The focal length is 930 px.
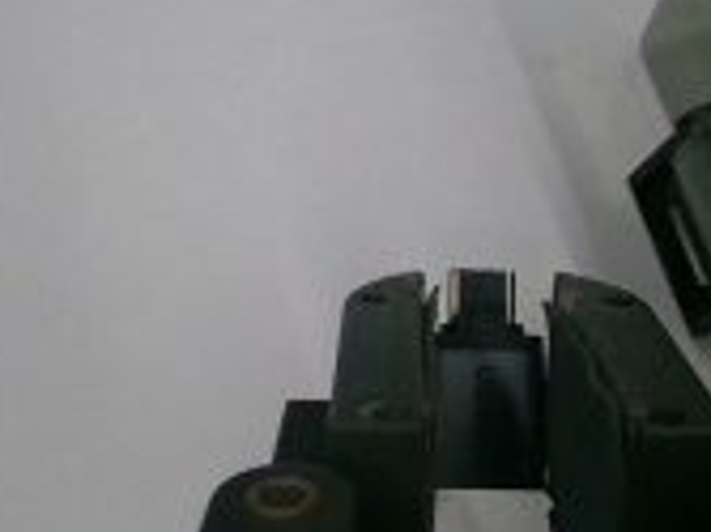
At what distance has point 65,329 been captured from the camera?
14.4 centimetres

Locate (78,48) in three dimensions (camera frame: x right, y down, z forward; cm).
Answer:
(-4.6, -3.6, 15.8)

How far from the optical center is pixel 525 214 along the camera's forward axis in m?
0.147

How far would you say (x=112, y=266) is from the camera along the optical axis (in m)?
0.147

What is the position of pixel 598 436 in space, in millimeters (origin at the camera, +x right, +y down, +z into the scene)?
(20, 14, 75)

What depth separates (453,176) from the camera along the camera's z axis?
149 millimetres

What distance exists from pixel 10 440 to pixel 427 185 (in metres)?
0.075

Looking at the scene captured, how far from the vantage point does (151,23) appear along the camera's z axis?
159mm

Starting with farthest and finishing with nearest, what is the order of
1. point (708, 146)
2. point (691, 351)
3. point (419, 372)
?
point (691, 351), point (708, 146), point (419, 372)

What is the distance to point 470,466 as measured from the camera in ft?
0.293

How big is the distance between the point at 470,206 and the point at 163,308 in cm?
5.1

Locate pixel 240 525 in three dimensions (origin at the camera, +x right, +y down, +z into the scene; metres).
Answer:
(-0.008, 0.018, 0.065)

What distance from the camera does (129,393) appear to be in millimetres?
141

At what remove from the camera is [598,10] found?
0.517ft

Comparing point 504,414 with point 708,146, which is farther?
point 708,146

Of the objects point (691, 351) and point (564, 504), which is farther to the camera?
point (691, 351)

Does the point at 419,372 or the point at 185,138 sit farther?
the point at 185,138

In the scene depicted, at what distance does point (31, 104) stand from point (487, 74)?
0.075 meters

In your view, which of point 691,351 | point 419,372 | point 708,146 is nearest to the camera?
point 419,372

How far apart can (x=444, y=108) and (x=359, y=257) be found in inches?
1.15

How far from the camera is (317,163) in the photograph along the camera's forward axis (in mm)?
151

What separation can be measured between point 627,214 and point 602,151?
1.2 cm
